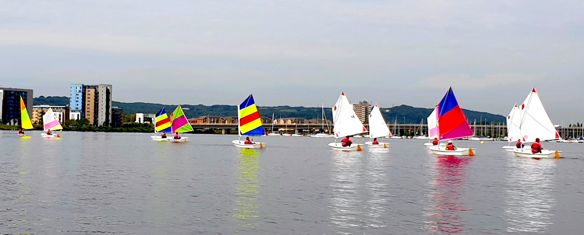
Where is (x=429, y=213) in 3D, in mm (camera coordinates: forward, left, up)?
(25362, -5846, -4099)

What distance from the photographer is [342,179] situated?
40.0m

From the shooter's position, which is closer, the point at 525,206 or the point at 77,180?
the point at 525,206

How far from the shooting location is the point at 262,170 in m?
46.8

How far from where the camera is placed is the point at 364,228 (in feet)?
71.4

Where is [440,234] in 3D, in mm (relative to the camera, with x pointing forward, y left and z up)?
(21038, -5246, -4109)

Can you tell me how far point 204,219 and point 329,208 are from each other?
6.09 m

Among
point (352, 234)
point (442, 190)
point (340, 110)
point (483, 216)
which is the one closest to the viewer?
point (352, 234)

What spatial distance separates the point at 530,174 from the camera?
47.6 m

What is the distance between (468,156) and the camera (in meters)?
76.9

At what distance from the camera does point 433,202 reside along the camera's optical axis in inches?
1142

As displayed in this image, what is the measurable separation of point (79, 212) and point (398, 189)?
1838 centimetres

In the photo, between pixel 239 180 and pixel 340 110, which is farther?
pixel 340 110

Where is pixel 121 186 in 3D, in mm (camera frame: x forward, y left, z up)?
(33876, 9627, -3918)

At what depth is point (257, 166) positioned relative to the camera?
52.2 metres

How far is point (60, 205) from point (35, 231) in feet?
19.7

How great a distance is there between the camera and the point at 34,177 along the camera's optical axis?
38.7 m

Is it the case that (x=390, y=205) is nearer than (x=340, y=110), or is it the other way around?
(x=390, y=205)

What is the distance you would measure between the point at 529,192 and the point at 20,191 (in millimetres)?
27974

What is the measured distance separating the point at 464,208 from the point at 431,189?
7.91 m

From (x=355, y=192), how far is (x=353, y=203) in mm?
4485

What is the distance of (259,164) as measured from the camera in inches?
2149

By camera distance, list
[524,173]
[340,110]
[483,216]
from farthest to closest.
1. [340,110]
2. [524,173]
3. [483,216]
